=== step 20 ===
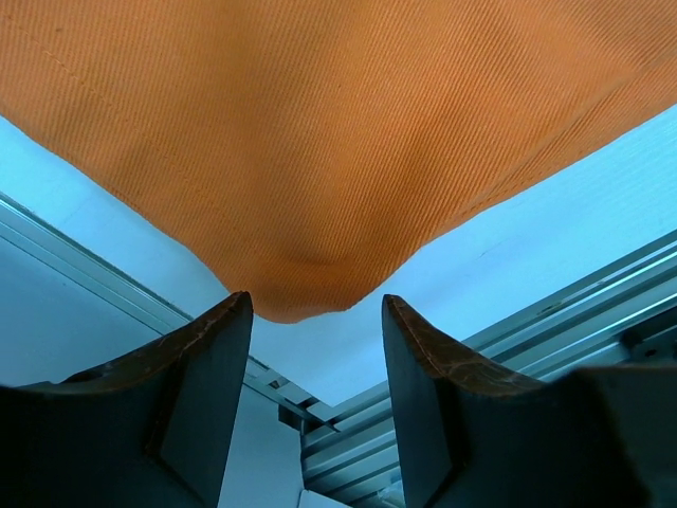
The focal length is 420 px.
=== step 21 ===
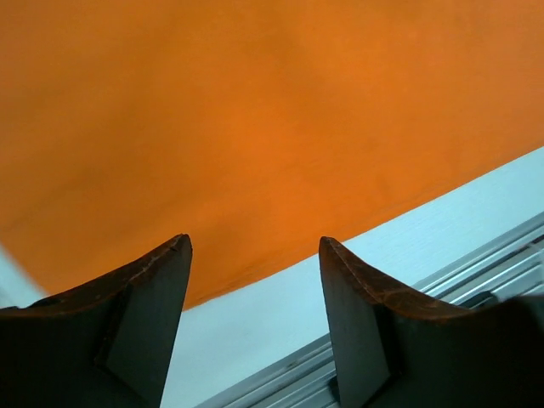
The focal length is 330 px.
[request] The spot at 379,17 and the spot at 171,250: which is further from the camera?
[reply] The spot at 379,17.
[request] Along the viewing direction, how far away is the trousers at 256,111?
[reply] Approx. 21.8 centimeters.
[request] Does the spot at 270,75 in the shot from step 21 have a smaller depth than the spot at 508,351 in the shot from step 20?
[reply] Yes.
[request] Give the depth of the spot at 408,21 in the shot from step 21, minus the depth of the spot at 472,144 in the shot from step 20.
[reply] 6.9 centimeters.
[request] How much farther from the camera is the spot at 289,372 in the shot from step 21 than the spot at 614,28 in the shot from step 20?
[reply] 21.0 centimeters.
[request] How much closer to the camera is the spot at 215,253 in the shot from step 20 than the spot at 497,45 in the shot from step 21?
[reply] 7.4 centimeters.
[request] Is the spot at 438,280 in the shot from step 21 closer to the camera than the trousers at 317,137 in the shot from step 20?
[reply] No.
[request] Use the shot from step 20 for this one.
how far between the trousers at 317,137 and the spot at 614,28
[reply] Approx. 9.9 centimeters.
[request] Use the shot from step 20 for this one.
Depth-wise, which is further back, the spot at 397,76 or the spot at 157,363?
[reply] The spot at 397,76.
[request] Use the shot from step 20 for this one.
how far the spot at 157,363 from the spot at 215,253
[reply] Approx. 8.2 centimeters.
